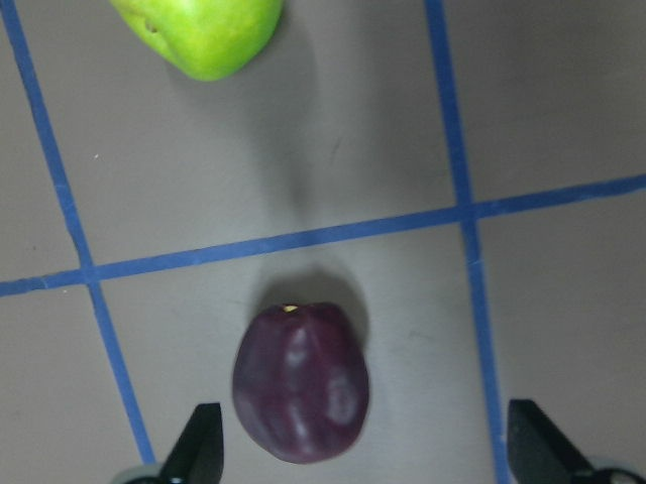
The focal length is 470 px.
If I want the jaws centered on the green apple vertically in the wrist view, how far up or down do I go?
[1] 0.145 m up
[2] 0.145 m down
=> [1]
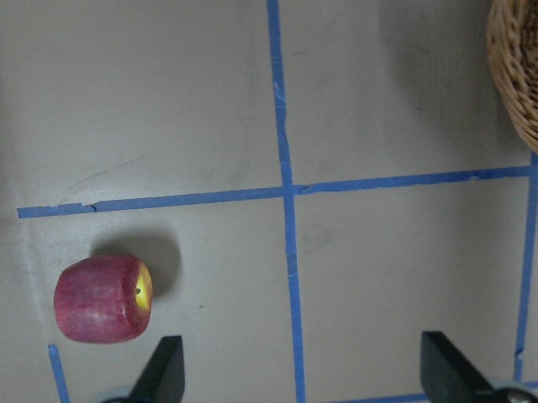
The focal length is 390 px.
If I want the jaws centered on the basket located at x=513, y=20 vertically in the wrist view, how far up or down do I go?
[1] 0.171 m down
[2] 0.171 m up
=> [2]
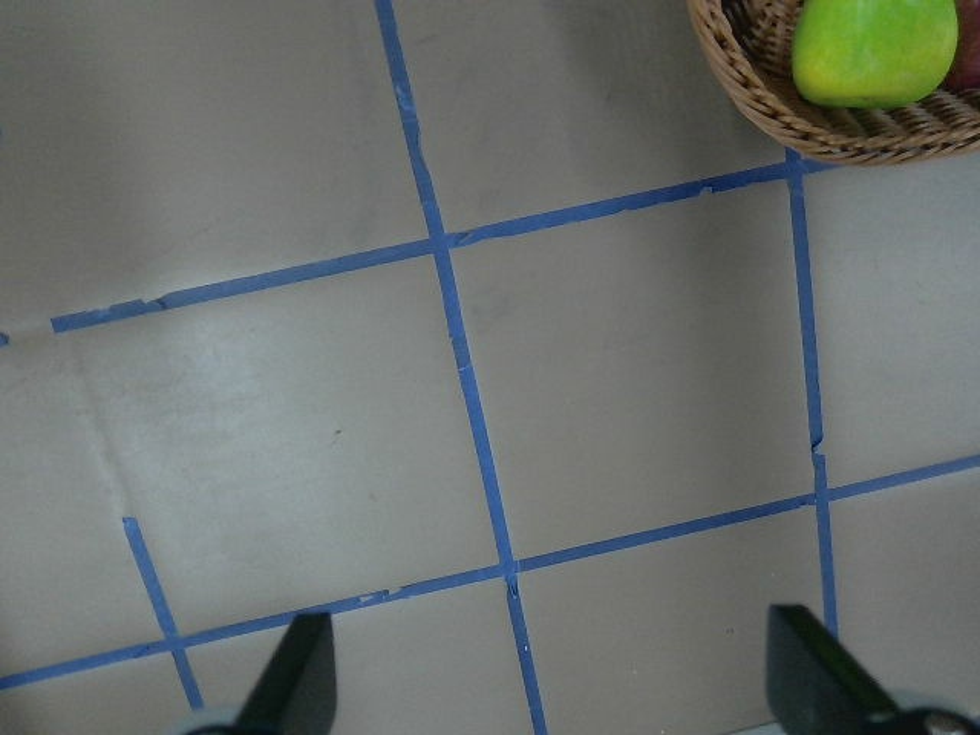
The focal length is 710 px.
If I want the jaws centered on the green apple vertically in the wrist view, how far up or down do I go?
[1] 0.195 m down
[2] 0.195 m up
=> [2]
